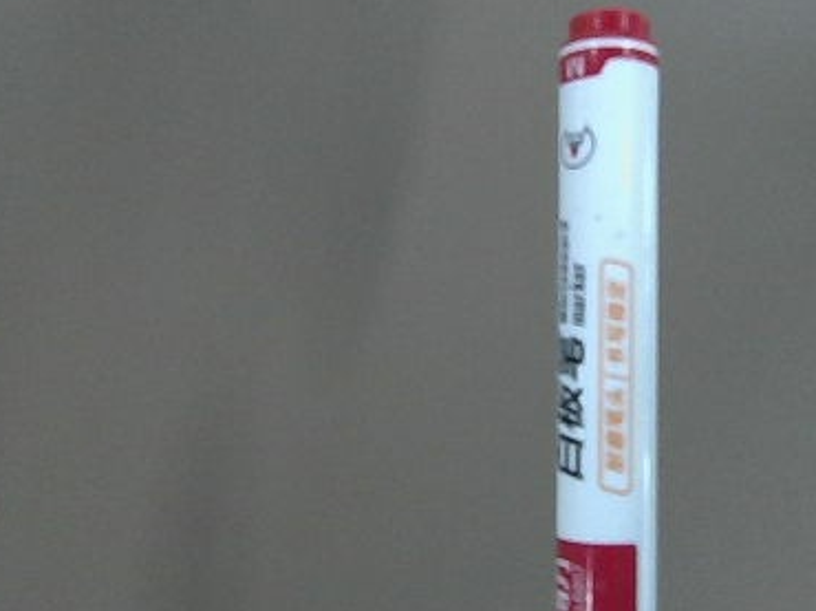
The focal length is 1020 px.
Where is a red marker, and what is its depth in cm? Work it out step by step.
Position in the image: (605, 570)
Edge pixels: (559, 410), (656, 410)
Apparent size = 656 − 559 = 97 px
Real size ≈ 1.3 cm
Distance = focal length × real size ÷ apparent size = 1020 × 1.3 ÷ 97 = 13.7 cm
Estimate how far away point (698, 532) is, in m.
0.302
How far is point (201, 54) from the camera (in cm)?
30.2
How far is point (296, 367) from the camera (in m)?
0.296
